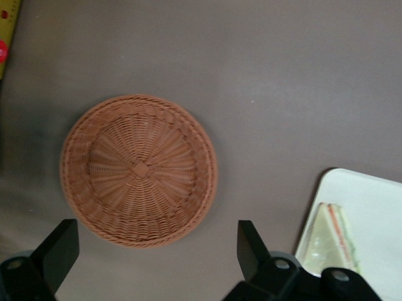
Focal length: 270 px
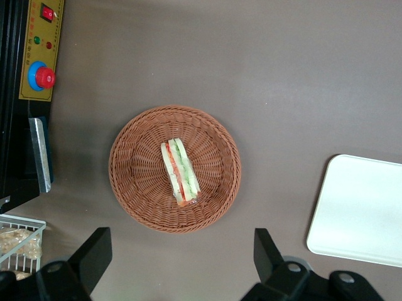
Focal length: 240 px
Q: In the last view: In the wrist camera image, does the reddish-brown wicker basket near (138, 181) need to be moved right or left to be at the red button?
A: left
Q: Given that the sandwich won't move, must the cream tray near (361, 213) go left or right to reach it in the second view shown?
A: left
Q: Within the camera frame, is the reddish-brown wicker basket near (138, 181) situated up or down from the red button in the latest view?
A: down
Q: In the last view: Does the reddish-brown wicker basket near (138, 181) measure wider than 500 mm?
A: No.
